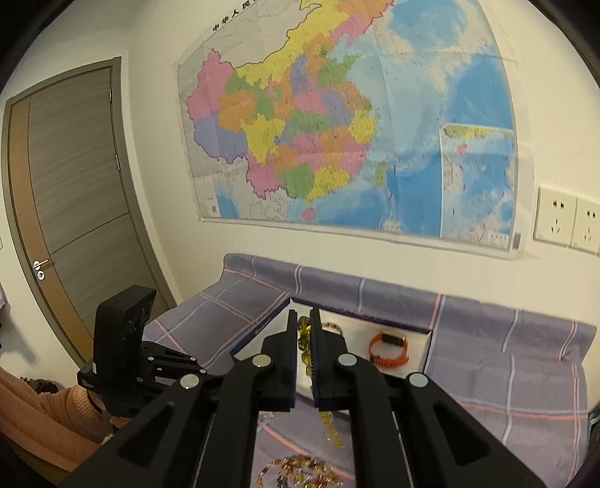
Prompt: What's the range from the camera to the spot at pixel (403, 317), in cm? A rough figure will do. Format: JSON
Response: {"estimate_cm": 43}

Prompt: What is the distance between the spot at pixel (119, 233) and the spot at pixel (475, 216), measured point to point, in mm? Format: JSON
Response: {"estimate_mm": 1647}

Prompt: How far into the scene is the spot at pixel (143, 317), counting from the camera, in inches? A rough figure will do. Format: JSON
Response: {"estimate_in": 7}

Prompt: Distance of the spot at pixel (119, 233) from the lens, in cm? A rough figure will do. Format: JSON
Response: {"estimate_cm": 111}

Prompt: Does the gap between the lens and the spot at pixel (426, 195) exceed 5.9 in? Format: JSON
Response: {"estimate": true}

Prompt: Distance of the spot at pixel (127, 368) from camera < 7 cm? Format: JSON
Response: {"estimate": false}

